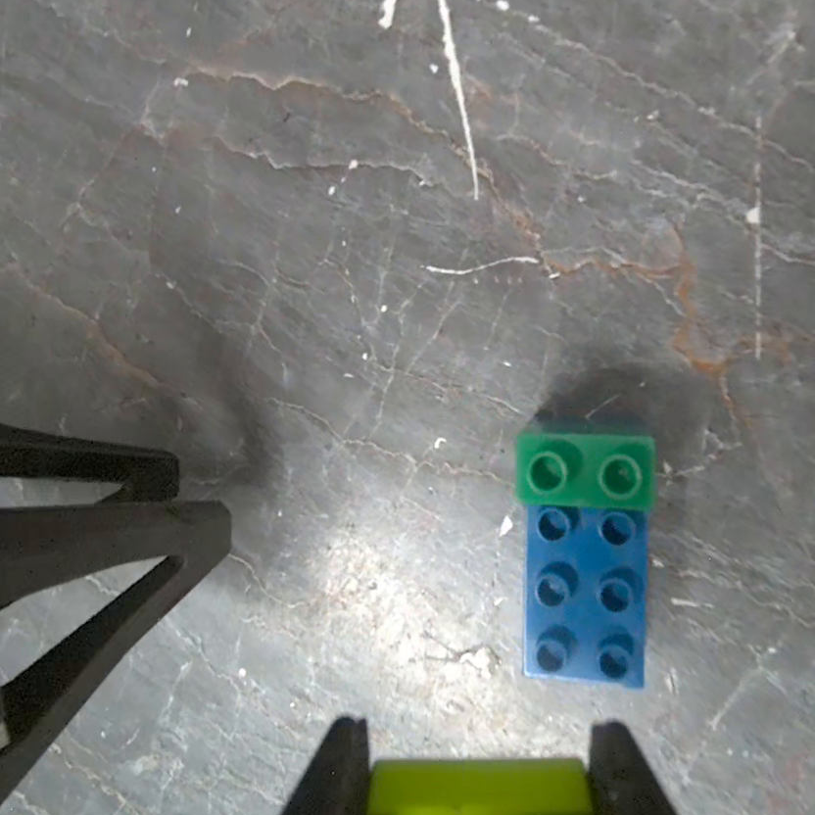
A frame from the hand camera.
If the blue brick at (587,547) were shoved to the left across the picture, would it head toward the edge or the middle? The middle.
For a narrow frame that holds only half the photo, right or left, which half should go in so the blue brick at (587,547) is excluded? Left.
